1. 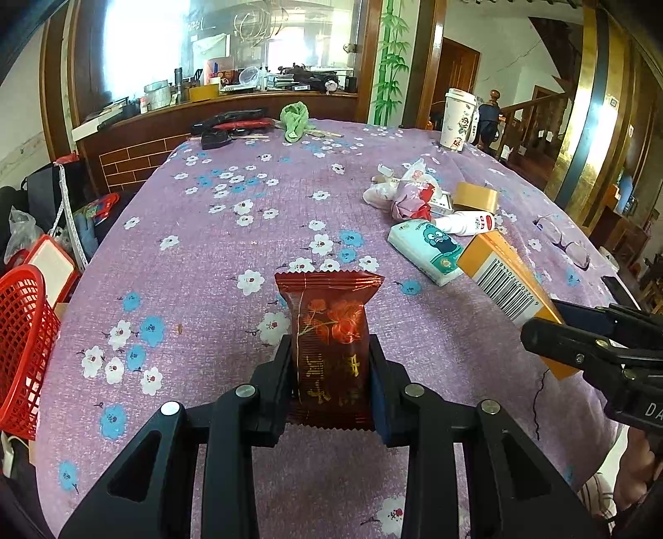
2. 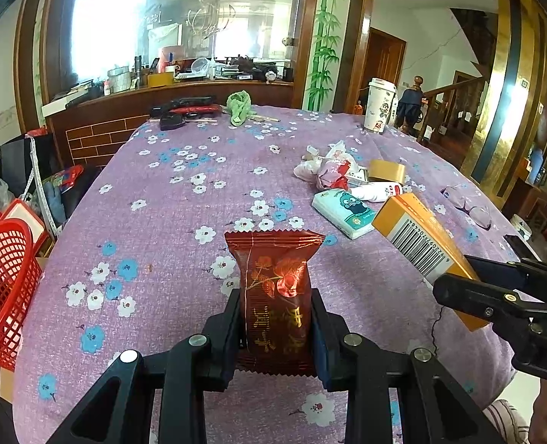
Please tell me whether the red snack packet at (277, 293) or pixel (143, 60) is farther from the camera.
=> pixel (143, 60)
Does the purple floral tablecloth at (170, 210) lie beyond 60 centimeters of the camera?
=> Nope.
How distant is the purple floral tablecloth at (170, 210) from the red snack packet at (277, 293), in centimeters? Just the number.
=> 21.8
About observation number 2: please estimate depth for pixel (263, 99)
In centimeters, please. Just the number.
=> 85.2
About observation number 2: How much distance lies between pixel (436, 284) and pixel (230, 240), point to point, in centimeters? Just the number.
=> 11.7
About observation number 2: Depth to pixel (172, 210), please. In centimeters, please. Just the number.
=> 26.8
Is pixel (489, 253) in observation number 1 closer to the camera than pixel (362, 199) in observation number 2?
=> Yep.
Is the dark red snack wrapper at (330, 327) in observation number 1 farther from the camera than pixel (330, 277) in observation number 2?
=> Nope.
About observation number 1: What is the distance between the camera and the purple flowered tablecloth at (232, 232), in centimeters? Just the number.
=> 24.6
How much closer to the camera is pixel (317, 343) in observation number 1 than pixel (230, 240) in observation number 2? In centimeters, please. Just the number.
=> 2.3
